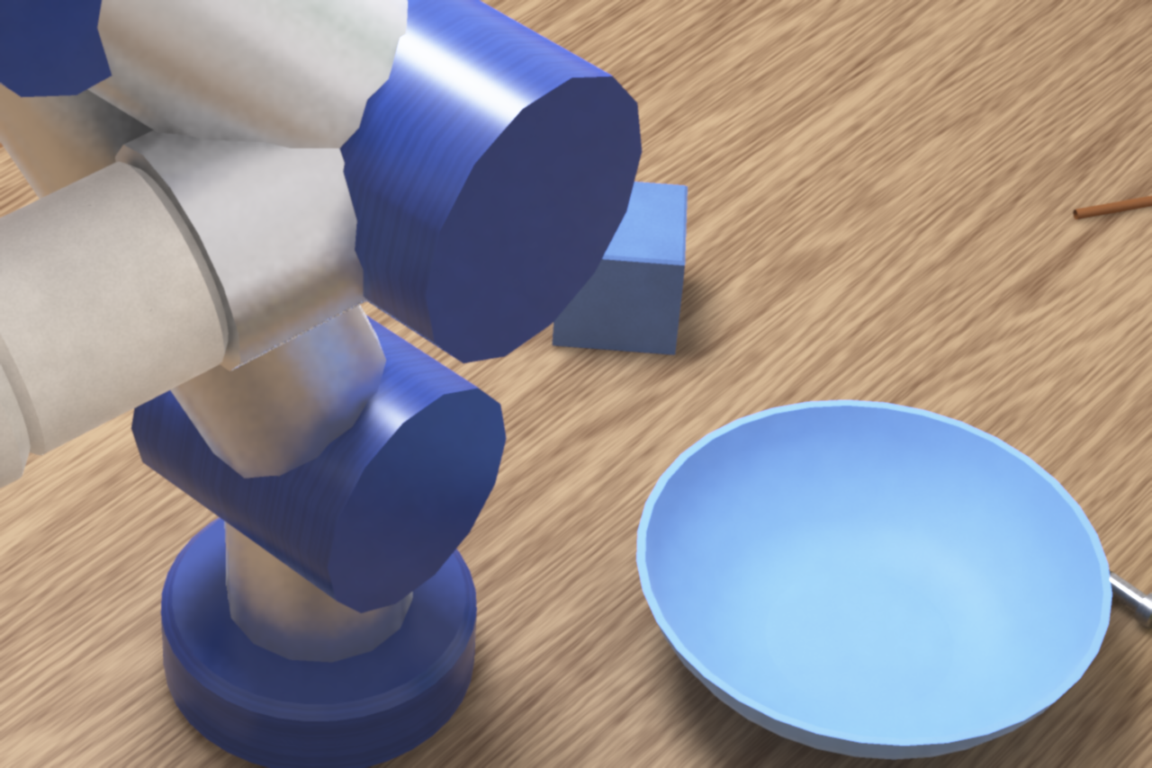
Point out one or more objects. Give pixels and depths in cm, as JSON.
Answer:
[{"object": "bowl", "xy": [873, 577], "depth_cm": 107.5}]

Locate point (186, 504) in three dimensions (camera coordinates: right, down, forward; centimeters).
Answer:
(-14.5, 4.5, 108.7)

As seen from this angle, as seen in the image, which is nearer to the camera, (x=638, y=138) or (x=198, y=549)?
(x=638, y=138)

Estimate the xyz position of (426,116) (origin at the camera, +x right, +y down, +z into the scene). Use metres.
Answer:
(-0.037, -0.066, 0.721)

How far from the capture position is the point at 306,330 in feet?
2.47

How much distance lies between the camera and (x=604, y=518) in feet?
3.59

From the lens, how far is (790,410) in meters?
1.08

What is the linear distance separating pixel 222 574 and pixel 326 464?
12.3cm

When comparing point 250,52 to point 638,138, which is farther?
point 638,138

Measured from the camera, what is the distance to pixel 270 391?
87.2 cm

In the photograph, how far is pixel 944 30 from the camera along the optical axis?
134.1 centimetres

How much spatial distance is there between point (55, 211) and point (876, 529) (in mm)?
449

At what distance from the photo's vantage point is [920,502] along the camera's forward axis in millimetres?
1087

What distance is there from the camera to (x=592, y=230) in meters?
0.77

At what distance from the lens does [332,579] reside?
920mm

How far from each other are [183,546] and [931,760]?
283mm

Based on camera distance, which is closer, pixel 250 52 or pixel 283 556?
pixel 250 52

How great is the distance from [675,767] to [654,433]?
16.7 centimetres
